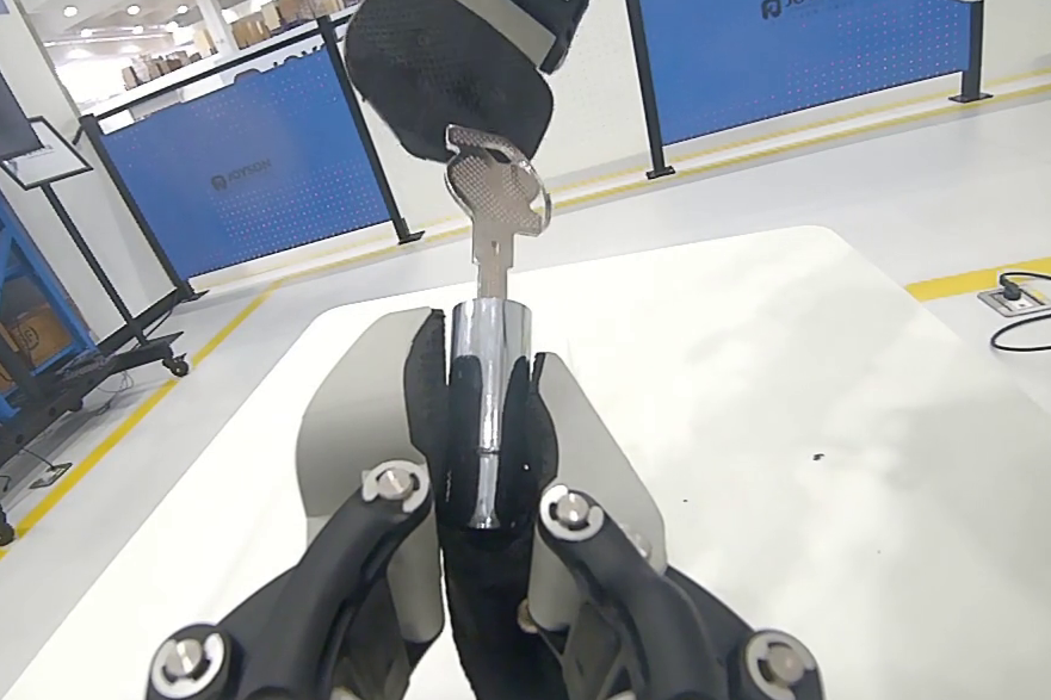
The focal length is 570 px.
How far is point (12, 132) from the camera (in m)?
2.094
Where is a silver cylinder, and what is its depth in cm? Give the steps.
Position in the image: (490, 332)
Endpoints: (489, 298), (489, 528)
Span in pixels = 528 - 298 = 230 px
True span ≈ 5.0 cm
Distance from the camera = focal length · true span / span in pixels = 570 · 5.0 / 230 = 12.4 cm
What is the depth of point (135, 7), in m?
4.125
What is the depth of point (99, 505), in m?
1.699
